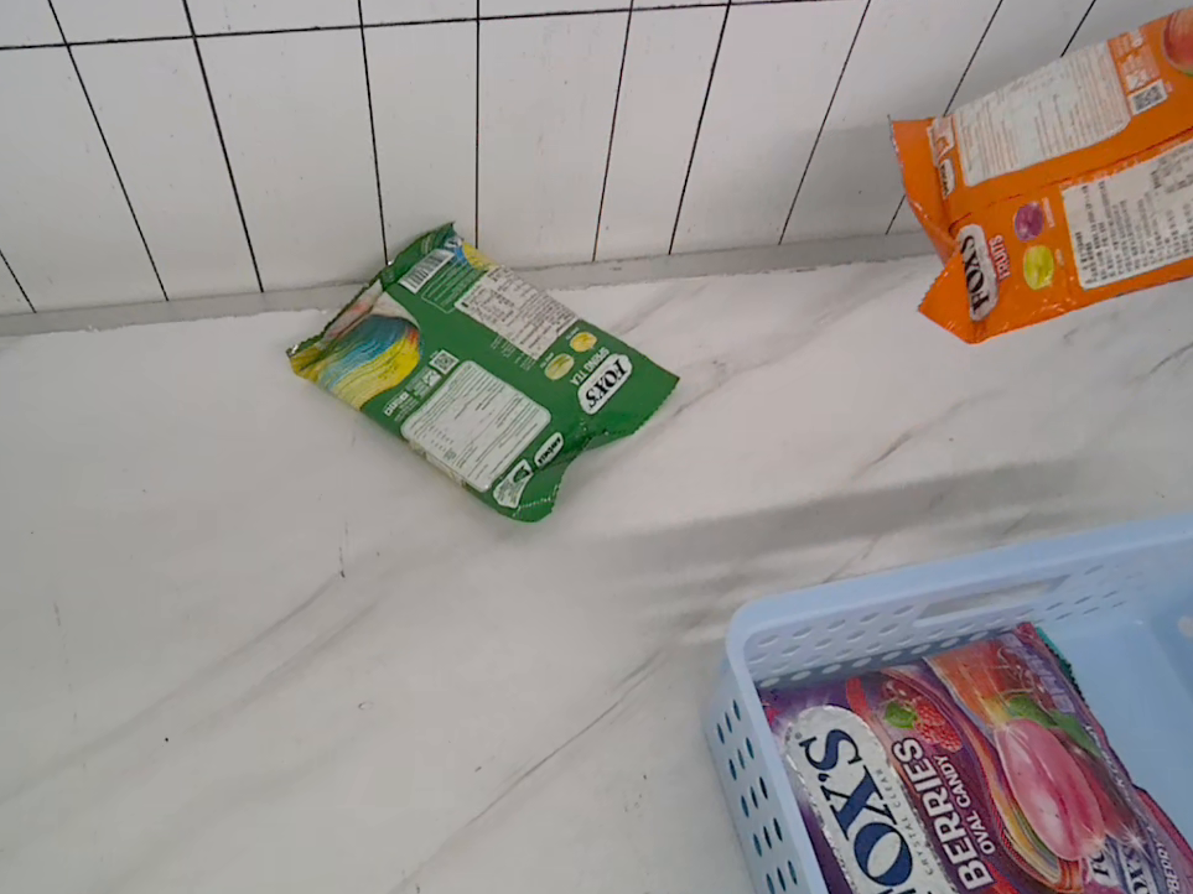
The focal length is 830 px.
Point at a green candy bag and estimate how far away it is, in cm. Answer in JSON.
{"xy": [450, 352], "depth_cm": 45.5}
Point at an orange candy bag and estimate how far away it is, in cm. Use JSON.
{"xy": [1136, 171], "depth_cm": 31.2}
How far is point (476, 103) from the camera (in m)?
0.437
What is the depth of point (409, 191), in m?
0.471
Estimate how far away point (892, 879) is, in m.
0.305
